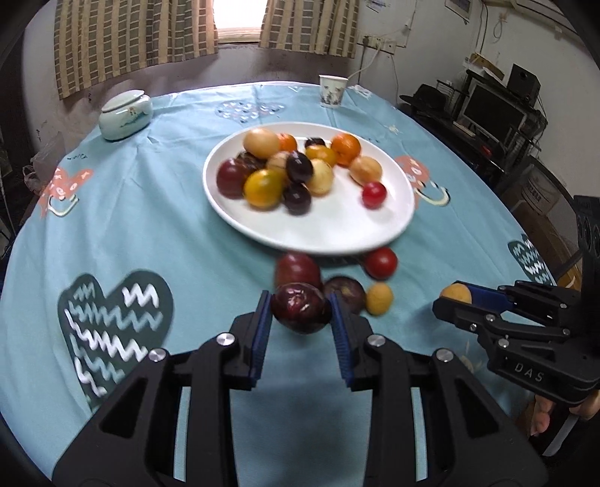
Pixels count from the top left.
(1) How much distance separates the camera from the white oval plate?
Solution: 24.6 cm
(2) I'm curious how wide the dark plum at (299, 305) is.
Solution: 3.0 cm
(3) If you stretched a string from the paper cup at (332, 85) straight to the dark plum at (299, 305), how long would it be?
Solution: 55.2 cm
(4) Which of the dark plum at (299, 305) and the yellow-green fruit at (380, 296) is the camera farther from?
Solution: the yellow-green fruit
